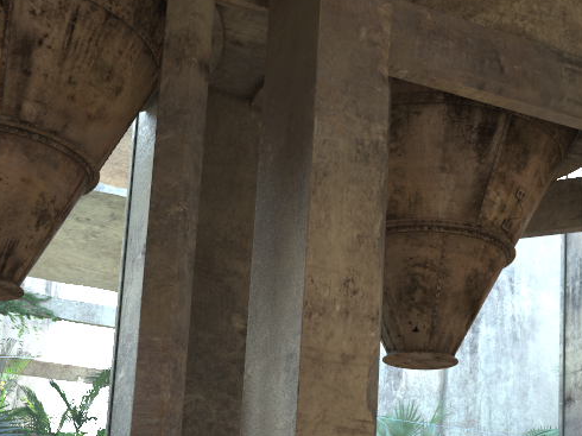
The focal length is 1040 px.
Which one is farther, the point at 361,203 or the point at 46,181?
the point at 46,181

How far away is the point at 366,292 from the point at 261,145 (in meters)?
1.86

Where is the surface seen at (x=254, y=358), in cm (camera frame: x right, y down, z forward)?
(-29, 110, 821)

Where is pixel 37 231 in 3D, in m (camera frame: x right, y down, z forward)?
(-2.31, 0.12, 9.61)

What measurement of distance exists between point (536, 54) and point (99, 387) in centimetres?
3880

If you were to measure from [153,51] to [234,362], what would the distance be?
3232mm

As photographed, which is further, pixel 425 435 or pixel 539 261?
pixel 539 261

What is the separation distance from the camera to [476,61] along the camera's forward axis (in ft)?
32.9

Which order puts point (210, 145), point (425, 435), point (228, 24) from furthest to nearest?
point (425, 435), point (210, 145), point (228, 24)

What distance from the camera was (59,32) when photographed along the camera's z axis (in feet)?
30.6

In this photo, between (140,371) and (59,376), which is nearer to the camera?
(140,371)

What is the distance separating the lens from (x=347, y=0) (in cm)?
849

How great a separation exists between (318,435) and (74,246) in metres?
45.4

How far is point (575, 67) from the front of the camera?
34.5ft

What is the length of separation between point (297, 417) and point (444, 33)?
428 cm

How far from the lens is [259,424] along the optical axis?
7850mm

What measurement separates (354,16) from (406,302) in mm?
3599

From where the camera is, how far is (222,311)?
11.1 m

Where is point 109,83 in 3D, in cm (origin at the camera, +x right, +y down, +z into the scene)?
(-164, -119, 979)

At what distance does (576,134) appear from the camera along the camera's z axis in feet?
39.6

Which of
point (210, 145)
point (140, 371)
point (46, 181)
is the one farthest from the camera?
point (210, 145)

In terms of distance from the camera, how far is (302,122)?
8.25 metres

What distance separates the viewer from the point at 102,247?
51.6 m
